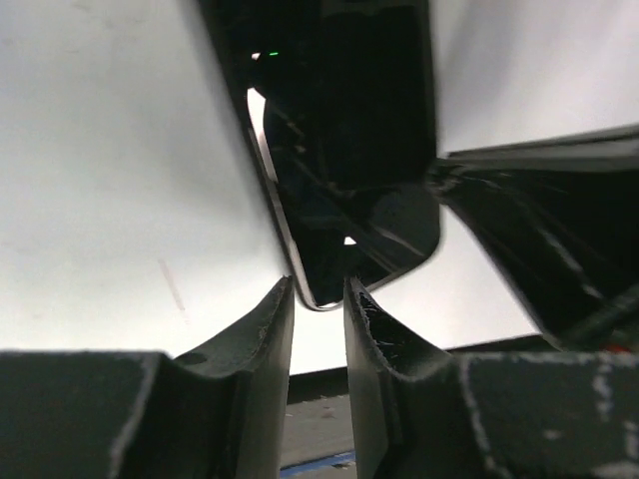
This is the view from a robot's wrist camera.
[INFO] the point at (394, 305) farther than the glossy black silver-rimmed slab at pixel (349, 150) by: 6 cm
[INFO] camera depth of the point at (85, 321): 15 cm
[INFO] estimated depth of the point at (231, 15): 11 cm
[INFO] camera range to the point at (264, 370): 8 cm
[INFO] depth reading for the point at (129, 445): 3 cm
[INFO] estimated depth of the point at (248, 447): 7 cm
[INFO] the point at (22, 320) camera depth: 14 cm
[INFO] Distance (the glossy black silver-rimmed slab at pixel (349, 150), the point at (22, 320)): 13 cm
